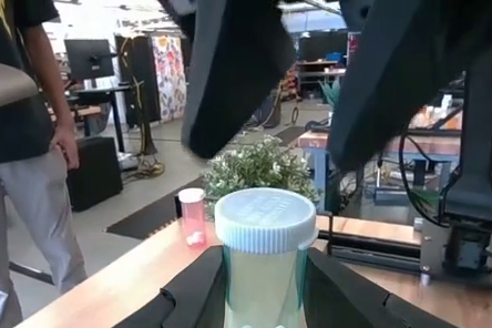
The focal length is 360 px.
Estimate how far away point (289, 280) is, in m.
0.10
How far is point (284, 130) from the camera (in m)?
5.21
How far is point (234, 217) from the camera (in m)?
0.10
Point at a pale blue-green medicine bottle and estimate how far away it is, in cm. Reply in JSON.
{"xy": [264, 216], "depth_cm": 10.1}
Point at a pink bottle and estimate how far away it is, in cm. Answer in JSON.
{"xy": [191, 195], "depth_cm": 38.5}
